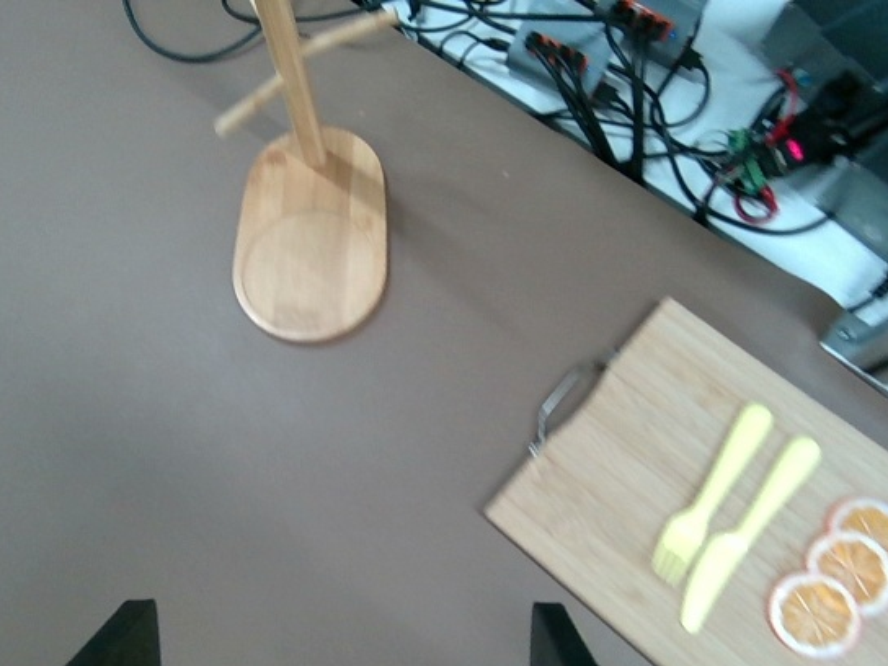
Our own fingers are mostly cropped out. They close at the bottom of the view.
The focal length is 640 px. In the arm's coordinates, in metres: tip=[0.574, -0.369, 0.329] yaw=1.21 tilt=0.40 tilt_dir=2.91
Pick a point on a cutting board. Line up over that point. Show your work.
Cutting board: pixel (586, 505)
Where the gripper would land: (397, 614)
Gap right in the picture ≈ 0.146 m
Gap up in the picture ≈ 0.078 m
Picture right, in the arm's axes = (cos(yaw), sin(yaw)) = (cos(1.21), sin(1.21)) = (0.353, 0.936)
Picture up, in the arm's axes = (-sin(yaw), cos(yaw)) = (-0.936, 0.353)
Move = gap right × picture right + gap up × picture up = 0.146 × (0.353, 0.936) + 0.078 × (-0.936, 0.353) = (-0.021, 0.164) m
Target = tip + move = (0.574, -0.369) + (-0.021, 0.164) = (0.553, -0.205) m
Distance to move = √((-0.021)² + 0.164²) = 0.165 m
Lined up before the move (within 0.02 m)? 0.165 ≥ 0.02, so no
